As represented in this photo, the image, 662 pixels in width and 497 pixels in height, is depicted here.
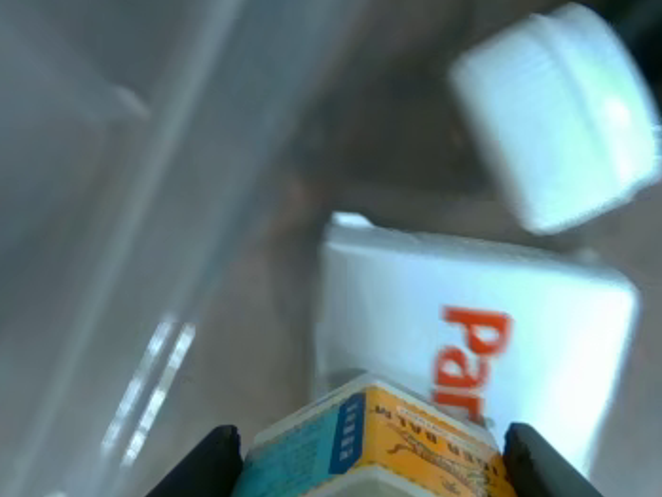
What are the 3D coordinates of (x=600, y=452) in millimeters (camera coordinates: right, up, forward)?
(62, -47, 137)

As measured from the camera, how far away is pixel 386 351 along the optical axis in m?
0.10

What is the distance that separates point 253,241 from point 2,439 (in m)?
0.08

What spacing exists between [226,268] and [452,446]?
0.217 feet

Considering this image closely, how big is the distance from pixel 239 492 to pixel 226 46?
7.9 cm

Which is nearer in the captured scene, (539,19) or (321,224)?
(539,19)

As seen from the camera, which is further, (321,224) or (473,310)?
(321,224)

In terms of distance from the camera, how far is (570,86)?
8.1 centimetres

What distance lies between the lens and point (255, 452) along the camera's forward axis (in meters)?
0.09

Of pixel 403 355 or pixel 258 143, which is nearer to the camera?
pixel 403 355

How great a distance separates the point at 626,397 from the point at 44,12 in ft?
0.47

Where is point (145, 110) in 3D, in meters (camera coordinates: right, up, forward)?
(-0.036, 0.027, 0.123)

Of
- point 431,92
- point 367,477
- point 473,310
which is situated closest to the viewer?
point 367,477

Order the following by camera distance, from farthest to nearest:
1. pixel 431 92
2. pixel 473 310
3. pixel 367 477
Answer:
1. pixel 431 92
2. pixel 473 310
3. pixel 367 477

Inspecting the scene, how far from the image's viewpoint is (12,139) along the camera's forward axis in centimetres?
12.9

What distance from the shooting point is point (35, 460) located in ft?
0.51

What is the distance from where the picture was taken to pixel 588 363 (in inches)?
3.77

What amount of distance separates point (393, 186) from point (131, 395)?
77 mm

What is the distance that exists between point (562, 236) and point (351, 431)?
6.6cm

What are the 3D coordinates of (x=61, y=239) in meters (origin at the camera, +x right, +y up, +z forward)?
(-0.056, 0.002, 0.134)

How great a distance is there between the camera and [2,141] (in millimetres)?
129

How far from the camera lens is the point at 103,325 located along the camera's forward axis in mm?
140

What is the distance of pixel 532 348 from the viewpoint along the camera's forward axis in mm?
95
